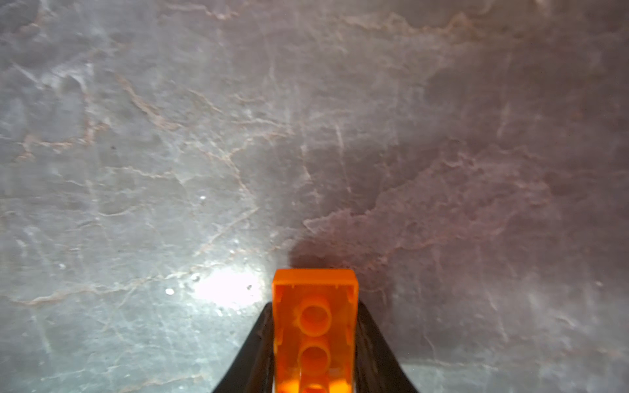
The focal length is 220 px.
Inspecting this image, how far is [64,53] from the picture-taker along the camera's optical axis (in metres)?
0.093

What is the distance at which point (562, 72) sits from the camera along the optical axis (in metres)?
0.081

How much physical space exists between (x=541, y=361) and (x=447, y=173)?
8.6 cm

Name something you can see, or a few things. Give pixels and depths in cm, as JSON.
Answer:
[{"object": "orange brick", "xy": [314, 327], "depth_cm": 7.9}, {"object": "floor", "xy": [136, 136], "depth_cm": 9.5}]

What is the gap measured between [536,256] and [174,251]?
15.3 cm

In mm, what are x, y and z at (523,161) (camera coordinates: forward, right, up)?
(86, 82, 11)

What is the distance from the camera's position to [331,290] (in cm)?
8.0

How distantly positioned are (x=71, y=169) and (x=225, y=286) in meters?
0.084

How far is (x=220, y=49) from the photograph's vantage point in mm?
88

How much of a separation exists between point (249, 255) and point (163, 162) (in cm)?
5.3

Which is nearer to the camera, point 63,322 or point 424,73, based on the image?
point 424,73

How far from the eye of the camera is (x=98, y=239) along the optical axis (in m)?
0.102

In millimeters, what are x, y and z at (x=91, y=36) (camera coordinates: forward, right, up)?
(91, -91, 60)

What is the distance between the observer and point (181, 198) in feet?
0.318

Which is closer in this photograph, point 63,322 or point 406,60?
point 406,60

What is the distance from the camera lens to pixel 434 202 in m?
0.089

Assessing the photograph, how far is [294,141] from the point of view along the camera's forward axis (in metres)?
0.091
